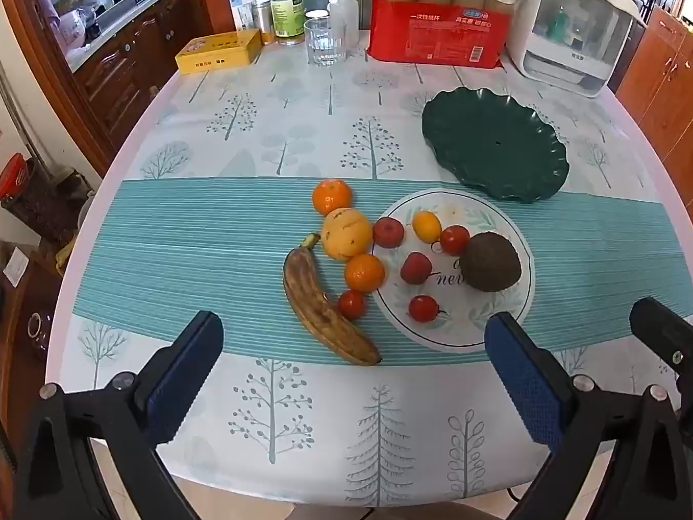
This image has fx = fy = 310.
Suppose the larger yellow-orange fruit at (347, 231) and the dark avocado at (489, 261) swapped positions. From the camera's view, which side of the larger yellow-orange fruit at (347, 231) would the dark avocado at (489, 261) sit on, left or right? Left.
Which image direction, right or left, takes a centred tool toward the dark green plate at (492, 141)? Right.
